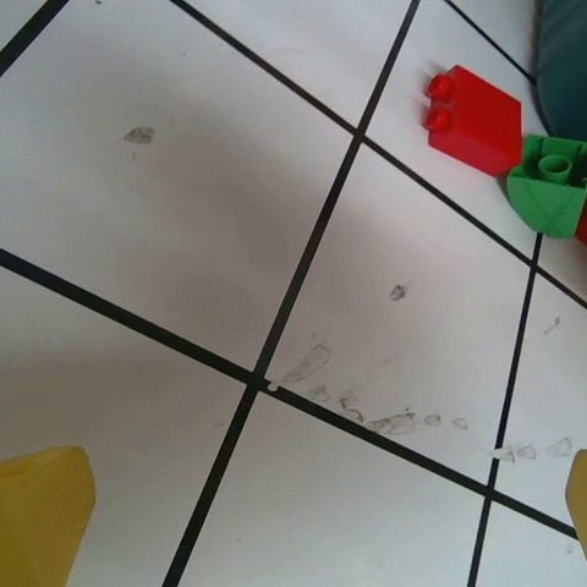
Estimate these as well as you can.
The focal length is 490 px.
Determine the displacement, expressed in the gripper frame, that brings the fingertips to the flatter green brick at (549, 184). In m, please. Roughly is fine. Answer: right: 0.09 m, then up: 0.03 m, then forward: 0.13 m
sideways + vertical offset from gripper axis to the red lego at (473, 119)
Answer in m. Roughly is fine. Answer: right: 0.06 m, then up: 0.05 m
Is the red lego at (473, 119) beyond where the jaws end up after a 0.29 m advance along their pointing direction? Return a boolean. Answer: false
